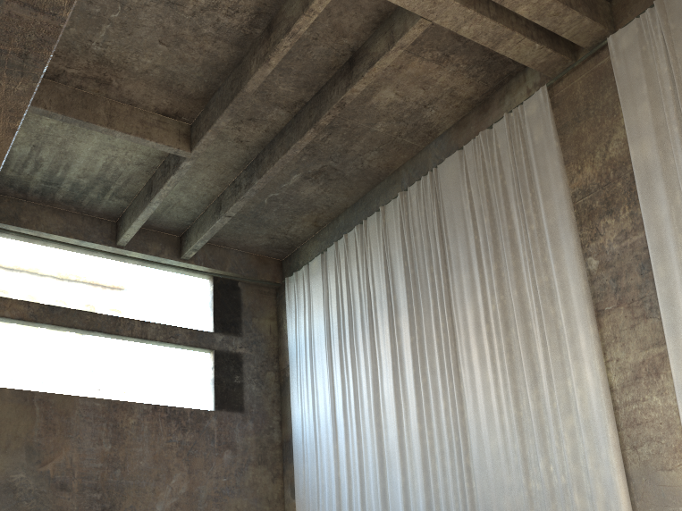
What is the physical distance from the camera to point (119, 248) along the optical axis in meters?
16.2

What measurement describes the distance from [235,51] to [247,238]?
5.90m

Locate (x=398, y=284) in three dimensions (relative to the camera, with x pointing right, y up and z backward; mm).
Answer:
(1034, -534, -14367)

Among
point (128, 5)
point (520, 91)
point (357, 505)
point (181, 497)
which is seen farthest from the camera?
point (181, 497)

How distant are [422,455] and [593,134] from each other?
5548 millimetres

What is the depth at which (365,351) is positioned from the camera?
1476cm

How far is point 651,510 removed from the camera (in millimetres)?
9393

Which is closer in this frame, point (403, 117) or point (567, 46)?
point (567, 46)

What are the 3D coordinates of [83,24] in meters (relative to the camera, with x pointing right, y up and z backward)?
(-3.63, 3.22, -11.53)

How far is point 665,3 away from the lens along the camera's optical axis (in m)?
10.9

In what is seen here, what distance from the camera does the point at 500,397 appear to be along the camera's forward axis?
1166cm

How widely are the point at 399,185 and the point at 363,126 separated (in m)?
1.62

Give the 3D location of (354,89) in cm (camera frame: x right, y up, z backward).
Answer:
(19, 246, -1237)

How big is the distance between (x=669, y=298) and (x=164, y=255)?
34.3ft

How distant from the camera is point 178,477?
598 inches

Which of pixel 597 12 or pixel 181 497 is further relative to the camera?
pixel 181 497

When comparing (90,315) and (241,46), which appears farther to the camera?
(90,315)

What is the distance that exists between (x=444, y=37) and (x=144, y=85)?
4670 millimetres

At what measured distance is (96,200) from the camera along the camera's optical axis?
15.7 meters

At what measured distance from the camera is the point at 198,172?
15.0m

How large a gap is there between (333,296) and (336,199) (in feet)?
6.40

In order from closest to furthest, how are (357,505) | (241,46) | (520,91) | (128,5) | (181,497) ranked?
(128,5) < (241,46) < (520,91) < (357,505) < (181,497)

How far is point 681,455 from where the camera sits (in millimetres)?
9268
